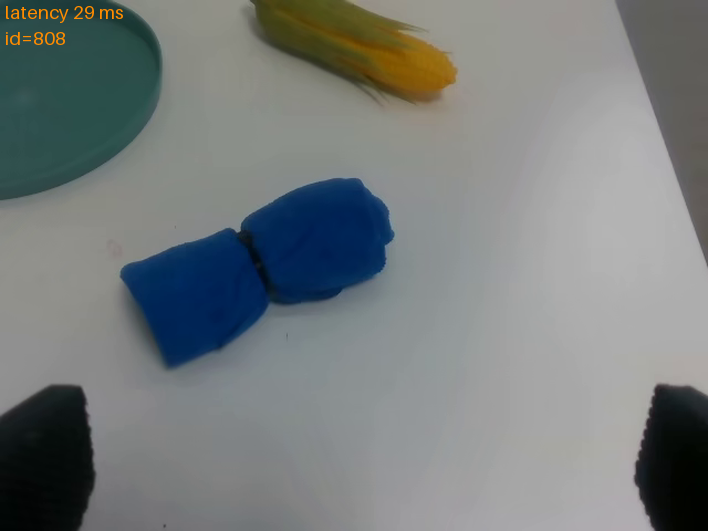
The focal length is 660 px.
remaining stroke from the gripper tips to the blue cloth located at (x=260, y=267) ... 26.3 cm
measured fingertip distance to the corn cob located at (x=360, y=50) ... 43.3 cm
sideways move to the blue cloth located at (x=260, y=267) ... left: 5.7 cm
